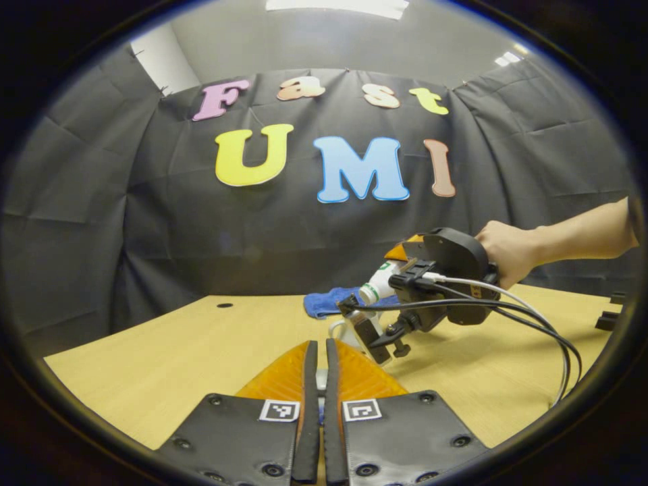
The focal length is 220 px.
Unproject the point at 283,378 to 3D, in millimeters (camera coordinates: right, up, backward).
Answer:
(-20, -76, -85)

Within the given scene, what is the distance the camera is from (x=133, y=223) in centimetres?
66.0

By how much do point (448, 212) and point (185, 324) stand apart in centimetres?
107.6

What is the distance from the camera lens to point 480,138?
791 millimetres

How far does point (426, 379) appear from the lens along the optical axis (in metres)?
0.222

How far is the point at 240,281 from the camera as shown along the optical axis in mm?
799

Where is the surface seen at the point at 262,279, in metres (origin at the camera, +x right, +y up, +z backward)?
(-0.239, -0.161, -0.802)

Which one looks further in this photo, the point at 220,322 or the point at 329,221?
the point at 329,221

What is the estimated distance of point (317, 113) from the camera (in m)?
0.802

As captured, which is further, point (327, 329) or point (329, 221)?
point (329, 221)

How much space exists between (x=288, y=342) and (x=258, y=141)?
851 mm

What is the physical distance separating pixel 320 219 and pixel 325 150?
32.3cm

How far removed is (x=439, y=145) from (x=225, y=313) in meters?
1.171

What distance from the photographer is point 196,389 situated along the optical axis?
0.651ft

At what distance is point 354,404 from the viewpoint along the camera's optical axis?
2.38 inches

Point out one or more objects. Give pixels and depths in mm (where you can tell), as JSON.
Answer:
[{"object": "blue mat", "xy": [324, 302], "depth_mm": 606}, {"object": "teapot", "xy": [339, 331]}, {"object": "wooden table", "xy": [176, 351], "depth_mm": 307}, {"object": "bottle", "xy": [374, 289]}]

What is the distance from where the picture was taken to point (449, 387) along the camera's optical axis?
0.619ft

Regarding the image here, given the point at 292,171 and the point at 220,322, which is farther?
the point at 292,171
